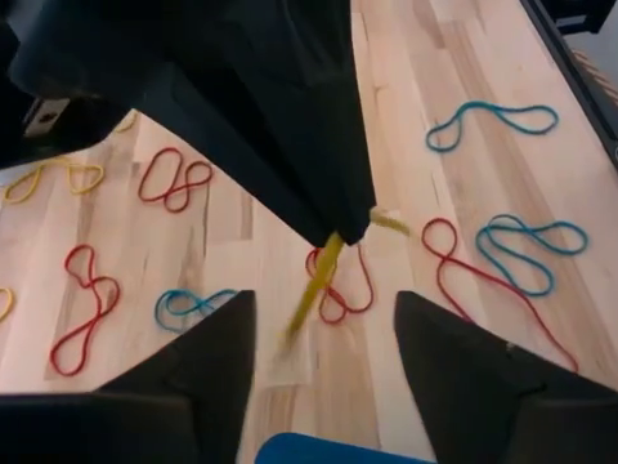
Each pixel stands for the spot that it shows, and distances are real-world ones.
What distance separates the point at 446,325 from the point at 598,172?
1.195 ft

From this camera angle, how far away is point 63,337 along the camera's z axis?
0.342 meters

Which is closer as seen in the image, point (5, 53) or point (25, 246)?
point (5, 53)

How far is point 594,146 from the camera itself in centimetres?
38.0

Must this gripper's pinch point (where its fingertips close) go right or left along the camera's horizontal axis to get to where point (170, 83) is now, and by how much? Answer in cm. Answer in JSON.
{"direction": "left", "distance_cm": 3.4}

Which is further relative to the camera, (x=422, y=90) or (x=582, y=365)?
(x=422, y=90)

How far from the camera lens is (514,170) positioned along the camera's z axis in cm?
37.7

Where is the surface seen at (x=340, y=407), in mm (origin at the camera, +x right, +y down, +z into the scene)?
(22, 124, 293)

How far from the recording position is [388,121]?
16.69 inches

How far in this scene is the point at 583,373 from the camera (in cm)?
28.8

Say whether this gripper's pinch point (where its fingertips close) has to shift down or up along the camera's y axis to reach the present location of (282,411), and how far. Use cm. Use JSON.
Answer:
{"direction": "down", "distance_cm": 10.8}

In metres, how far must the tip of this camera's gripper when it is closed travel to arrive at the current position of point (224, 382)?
0.044

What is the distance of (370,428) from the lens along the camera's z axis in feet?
0.933

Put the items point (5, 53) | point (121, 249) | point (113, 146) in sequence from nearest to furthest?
point (5, 53) < point (121, 249) < point (113, 146)

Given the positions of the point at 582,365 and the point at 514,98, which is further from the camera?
the point at 514,98

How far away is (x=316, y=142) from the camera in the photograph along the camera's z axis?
82 mm

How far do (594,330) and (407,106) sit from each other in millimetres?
257

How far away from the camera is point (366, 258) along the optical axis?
0.349 meters

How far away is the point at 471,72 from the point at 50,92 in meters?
0.444

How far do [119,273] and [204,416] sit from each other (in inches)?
13.61

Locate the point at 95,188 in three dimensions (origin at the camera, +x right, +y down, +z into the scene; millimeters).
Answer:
(-222, -45, 423)

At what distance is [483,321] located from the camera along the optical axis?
31.3 cm

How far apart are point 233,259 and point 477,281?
20.0 centimetres

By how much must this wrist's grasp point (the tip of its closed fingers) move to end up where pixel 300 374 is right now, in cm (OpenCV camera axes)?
(-1.1, 8.5, 19.8)

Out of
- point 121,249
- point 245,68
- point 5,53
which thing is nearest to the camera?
point 245,68

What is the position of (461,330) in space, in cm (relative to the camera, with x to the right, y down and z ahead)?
(2.9, 1.9, 8.2)

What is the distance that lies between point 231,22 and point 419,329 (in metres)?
0.072
